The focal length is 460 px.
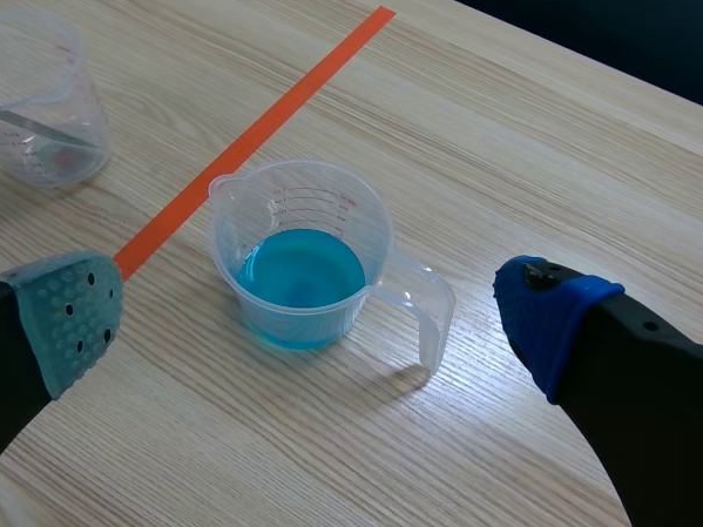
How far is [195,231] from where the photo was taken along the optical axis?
0.329m

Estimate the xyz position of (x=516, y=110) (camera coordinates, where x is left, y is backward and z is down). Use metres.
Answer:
(-0.155, -0.427, -0.143)

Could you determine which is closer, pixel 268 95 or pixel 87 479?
pixel 87 479

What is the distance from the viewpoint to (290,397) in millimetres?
281

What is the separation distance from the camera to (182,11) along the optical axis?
44.7cm

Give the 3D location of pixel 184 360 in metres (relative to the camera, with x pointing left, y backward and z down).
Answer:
(0.103, -0.285, 0.060)

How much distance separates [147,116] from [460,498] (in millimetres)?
364

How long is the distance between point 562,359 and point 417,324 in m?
0.223

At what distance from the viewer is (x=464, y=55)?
457 millimetres

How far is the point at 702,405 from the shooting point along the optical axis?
2.44 inches

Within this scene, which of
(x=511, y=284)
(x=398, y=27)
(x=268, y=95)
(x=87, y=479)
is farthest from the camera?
(x=398, y=27)

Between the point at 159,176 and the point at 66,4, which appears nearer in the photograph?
the point at 159,176

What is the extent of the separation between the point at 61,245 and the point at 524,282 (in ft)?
1.047

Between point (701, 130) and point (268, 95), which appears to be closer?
point (268, 95)

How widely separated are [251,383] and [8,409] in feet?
0.681

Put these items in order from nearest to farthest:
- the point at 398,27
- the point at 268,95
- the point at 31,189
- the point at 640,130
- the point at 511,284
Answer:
the point at 511,284 → the point at 31,189 → the point at 268,95 → the point at 640,130 → the point at 398,27

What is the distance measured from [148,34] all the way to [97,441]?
0.361m

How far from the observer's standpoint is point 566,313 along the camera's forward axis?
0.087 metres

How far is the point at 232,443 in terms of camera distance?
26.5 cm

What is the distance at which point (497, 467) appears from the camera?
0.273 metres

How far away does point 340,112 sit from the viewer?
0.401 metres

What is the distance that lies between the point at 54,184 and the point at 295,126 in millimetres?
185

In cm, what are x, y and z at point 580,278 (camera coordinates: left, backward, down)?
(-4.4, -8.7, 0.3)
